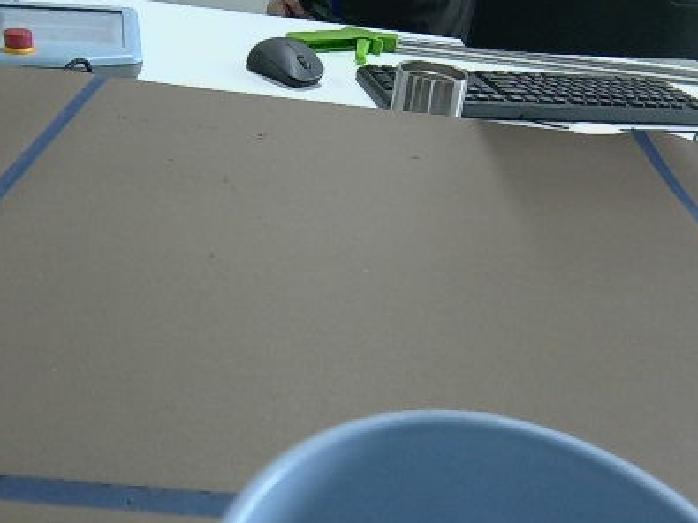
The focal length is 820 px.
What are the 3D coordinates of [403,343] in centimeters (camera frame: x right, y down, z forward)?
(2.3, 3.5, 34.4)

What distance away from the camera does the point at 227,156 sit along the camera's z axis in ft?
1.626

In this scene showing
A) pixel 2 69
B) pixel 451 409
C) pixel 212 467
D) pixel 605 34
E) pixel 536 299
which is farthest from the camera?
pixel 605 34

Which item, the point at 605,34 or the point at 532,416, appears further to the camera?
the point at 605,34

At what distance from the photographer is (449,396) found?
1.035 feet

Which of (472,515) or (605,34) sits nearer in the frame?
(472,515)

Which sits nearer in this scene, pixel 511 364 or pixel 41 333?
pixel 41 333

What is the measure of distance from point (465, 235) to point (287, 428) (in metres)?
0.190

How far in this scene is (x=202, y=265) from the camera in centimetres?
37.9

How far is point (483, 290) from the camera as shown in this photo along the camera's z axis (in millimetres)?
392

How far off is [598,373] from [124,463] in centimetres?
19.4

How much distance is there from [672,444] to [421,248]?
0.162 metres

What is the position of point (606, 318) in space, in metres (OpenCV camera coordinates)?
(0.121, 0.027, 0.383)

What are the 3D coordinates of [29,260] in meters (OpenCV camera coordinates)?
(-0.143, 0.000, 0.365)

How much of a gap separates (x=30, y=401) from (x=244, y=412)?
0.074 meters

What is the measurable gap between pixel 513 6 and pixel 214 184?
327mm

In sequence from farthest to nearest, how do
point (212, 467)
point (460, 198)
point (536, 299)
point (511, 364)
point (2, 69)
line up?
1. point (2, 69)
2. point (460, 198)
3. point (536, 299)
4. point (511, 364)
5. point (212, 467)

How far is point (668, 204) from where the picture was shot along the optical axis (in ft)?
1.701

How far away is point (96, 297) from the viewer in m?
0.346

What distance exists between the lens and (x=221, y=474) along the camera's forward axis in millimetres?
264

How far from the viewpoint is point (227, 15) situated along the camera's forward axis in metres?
1.220

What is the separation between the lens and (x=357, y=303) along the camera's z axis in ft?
1.206

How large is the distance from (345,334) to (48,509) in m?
0.141
